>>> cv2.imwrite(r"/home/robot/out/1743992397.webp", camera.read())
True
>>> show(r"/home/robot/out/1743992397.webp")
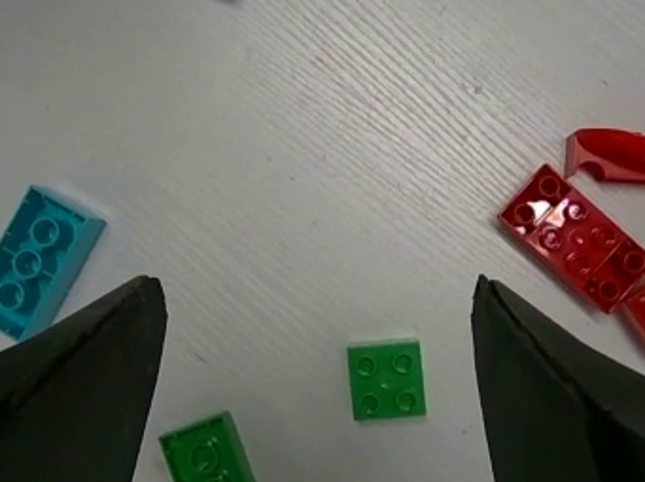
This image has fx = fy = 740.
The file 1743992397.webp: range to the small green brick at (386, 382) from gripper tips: 17.9 cm
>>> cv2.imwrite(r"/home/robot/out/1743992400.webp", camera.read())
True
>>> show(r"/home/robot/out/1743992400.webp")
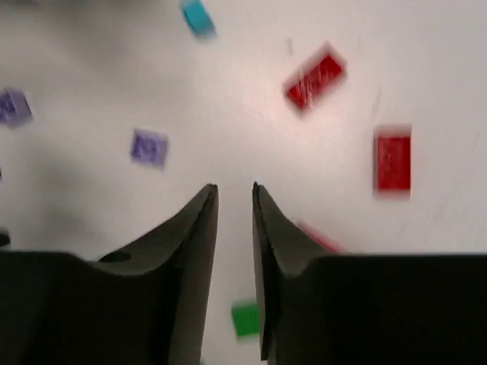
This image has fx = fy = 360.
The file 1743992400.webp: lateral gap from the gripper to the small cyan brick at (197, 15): 5.1 cm to the left
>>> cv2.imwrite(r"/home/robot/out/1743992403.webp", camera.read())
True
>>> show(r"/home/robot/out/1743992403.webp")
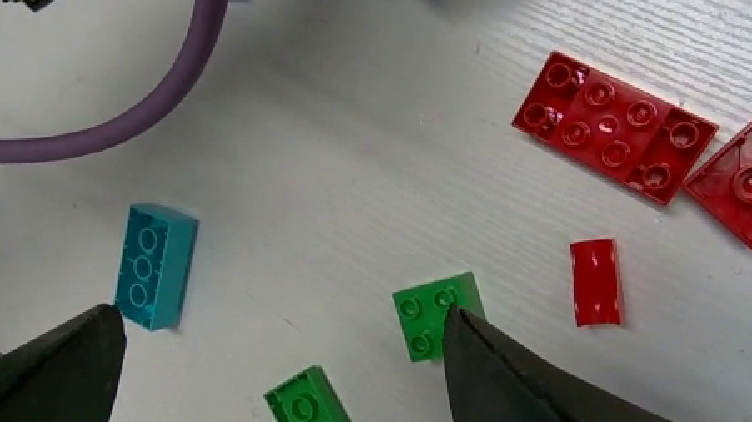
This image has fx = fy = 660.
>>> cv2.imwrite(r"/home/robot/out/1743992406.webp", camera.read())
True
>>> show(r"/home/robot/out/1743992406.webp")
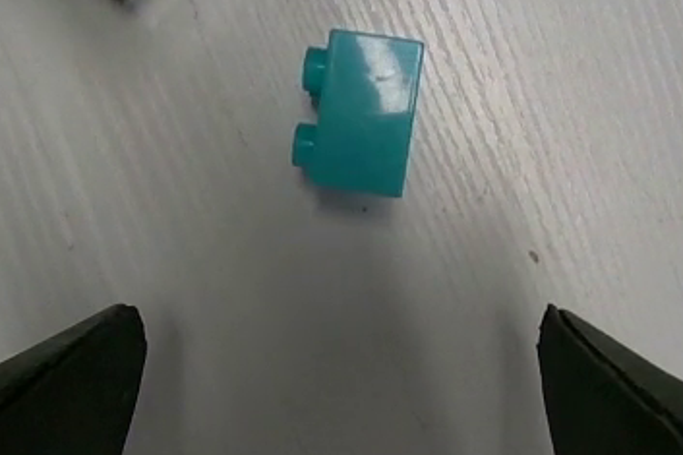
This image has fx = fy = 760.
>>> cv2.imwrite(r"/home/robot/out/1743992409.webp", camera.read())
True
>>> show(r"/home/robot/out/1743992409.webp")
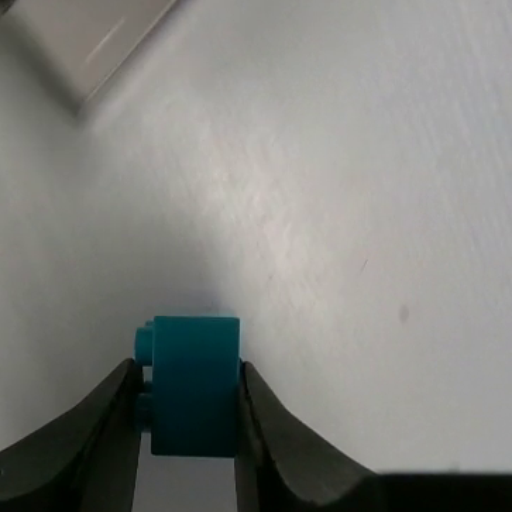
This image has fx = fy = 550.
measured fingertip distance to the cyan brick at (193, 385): 2.7 cm
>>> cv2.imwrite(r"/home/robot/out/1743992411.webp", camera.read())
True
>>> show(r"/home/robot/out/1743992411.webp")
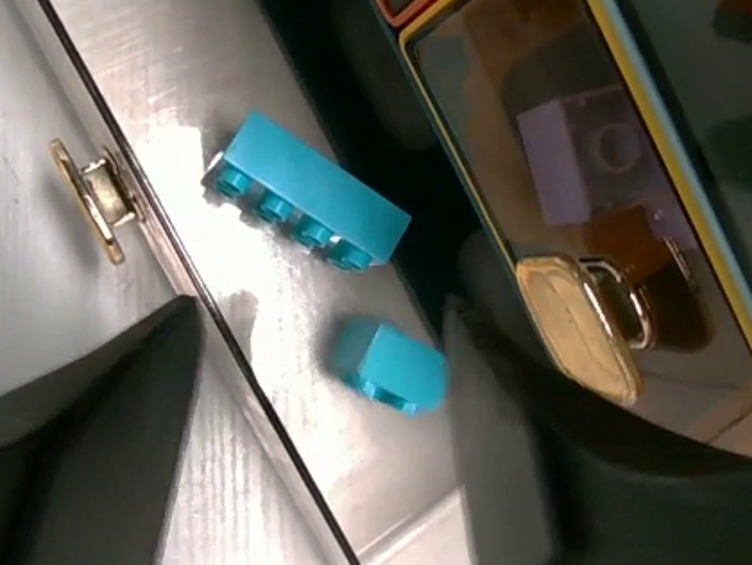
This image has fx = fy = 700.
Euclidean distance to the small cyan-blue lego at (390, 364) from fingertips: 10.6 cm
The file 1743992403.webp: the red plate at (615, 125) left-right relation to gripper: right
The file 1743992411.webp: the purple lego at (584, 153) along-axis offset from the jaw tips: 2.5 cm
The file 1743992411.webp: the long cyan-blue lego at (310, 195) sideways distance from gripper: 0.7 cm to the left
